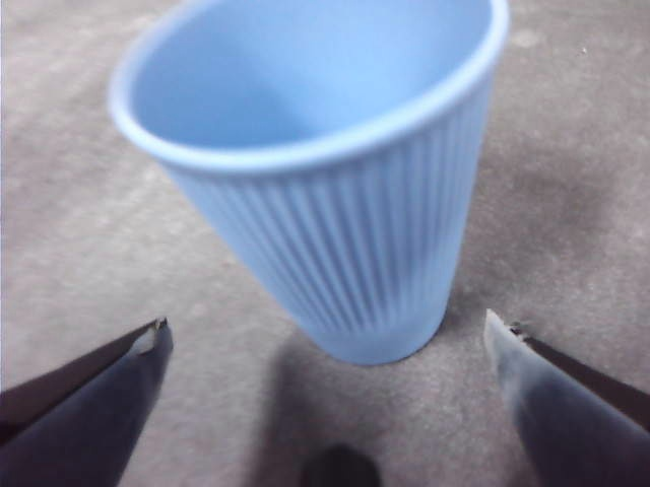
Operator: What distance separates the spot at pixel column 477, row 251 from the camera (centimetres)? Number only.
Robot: 18.0
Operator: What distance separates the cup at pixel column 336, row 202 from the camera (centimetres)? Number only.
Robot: 8.1
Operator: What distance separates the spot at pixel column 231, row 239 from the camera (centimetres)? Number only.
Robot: 10.8
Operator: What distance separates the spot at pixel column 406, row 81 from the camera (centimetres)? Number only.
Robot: 13.5
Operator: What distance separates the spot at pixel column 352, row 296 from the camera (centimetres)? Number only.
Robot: 11.3
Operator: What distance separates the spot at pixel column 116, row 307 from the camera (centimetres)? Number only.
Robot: 19.9
